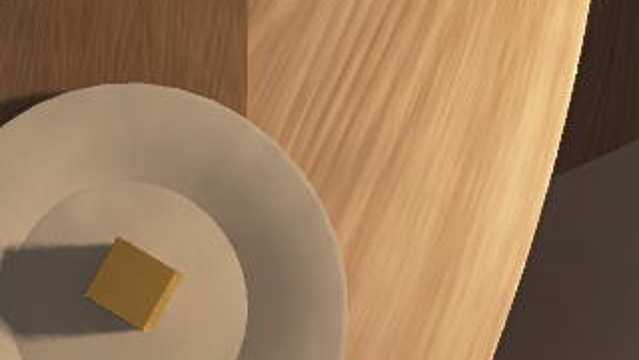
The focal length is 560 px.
For this photo, is the spot at pixel [598, 329] or the spot at pixel [234, 169] closer to the camera? -> spot at pixel [234, 169]
The plate @ [178, 205] — depth? I need it in m. Leave out the unit. -> 0.245
Compared with the spot at pixel [142, 203], is the block @ [132, 285] farther from the camera? -> No
What is the depth value of the spot at pixel [432, 5]? I need it in m. Leave out the unit. -> 0.295
